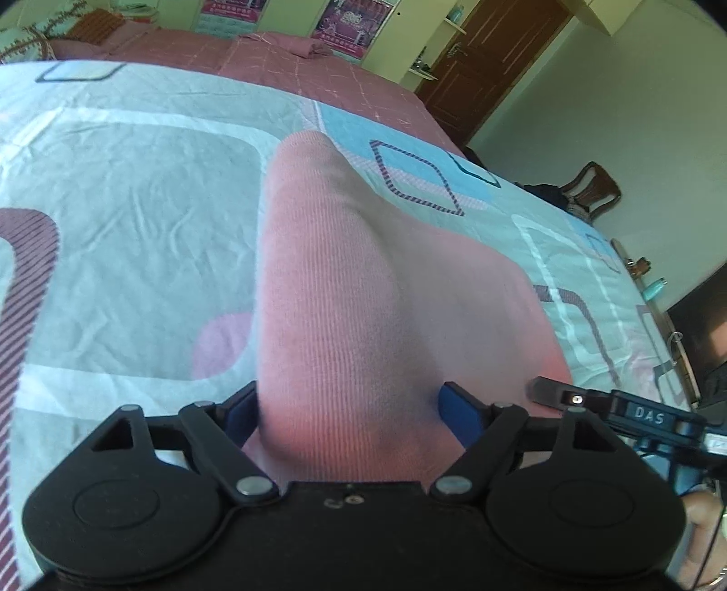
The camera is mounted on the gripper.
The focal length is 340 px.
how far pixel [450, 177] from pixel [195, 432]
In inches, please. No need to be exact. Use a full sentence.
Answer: Measured point to point, pixel [450, 177] and pixel [195, 432] are 17 inches apart.
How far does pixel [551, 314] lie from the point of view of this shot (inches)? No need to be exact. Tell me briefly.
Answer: The camera's distance to pixel [551, 314] comes out to 13 inches.
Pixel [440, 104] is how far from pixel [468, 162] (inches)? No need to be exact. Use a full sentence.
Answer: The direct distance between pixel [468, 162] and pixel [440, 104] works out to 111 inches.
